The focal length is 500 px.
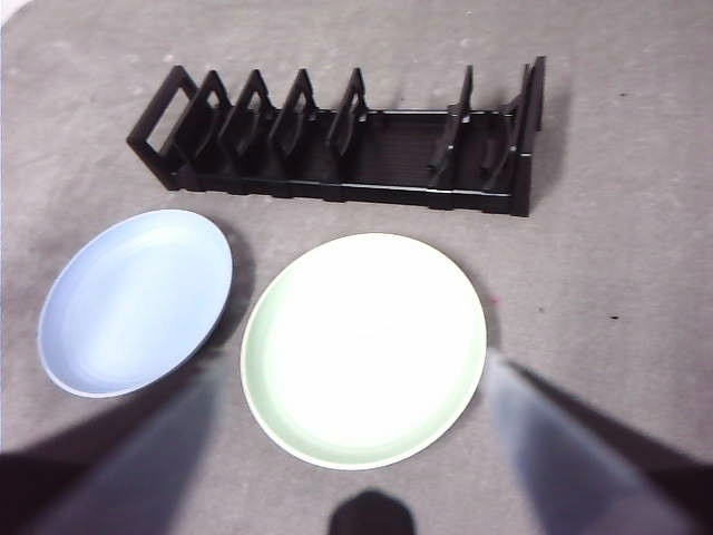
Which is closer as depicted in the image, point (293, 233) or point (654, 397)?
point (654, 397)

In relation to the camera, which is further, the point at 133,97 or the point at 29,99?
the point at 29,99

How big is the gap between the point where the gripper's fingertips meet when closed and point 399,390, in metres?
0.28

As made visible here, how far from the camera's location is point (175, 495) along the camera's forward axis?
3.98 inches

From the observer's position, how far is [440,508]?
34.6 centimetres

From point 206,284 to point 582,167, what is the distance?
14.62 inches

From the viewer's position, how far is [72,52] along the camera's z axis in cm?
78.1

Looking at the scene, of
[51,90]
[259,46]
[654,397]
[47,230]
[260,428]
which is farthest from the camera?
[51,90]

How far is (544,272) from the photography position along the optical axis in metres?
0.42

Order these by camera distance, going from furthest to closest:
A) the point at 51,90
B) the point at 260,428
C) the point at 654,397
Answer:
the point at 51,90, the point at 260,428, the point at 654,397

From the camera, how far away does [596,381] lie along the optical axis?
365 millimetres

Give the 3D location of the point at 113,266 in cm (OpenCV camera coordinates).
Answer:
(-26.6, 0.1, 53.1)

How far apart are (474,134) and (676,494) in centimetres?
46.6

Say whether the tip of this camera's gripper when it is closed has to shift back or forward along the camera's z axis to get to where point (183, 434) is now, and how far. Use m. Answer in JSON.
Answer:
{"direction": "back", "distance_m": 0.021}

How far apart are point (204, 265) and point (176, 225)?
6.2 centimetres

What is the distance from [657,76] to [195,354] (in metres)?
0.52

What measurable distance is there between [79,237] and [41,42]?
466 mm

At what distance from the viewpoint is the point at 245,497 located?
1.247 ft

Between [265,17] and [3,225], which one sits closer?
[3,225]

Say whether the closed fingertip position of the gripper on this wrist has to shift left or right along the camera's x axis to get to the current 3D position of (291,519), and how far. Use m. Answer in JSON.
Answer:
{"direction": "left", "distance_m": 0.055}

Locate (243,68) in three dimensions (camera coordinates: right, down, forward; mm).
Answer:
(-161, -260, 664)

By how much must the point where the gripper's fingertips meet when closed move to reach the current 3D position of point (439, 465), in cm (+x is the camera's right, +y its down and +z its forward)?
(5.2, 11.3, 23.7)

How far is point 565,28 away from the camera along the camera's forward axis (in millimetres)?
561

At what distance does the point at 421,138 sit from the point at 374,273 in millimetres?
159

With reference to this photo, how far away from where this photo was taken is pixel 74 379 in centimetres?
45.2

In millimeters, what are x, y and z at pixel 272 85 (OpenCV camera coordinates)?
(-117, -227, 631)

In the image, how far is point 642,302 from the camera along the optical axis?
38.5cm
